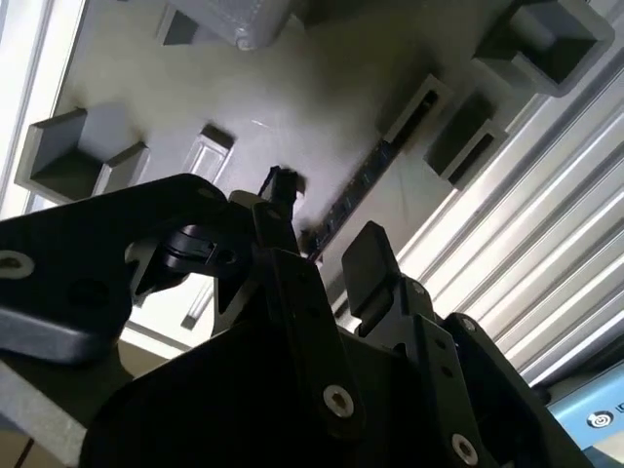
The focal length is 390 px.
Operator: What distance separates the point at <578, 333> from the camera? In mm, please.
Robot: 281mm
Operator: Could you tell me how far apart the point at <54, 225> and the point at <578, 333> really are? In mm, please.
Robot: 332mm
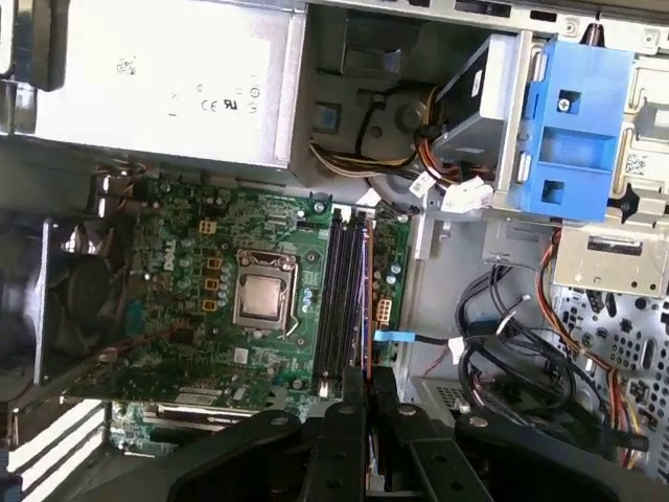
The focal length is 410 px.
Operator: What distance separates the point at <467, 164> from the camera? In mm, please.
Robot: 338mm
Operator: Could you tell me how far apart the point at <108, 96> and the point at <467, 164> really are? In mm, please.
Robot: 260mm
